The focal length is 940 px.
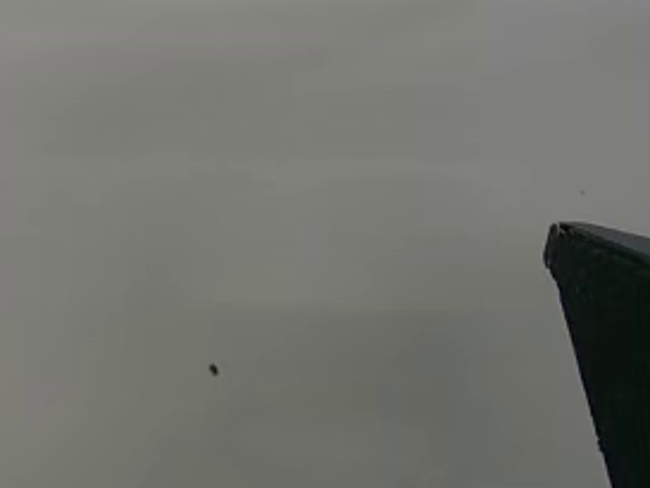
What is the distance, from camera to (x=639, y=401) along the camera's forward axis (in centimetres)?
9.0

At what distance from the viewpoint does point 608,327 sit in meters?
0.10

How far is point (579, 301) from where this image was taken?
10.0 centimetres

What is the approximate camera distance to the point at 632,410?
9.2 cm
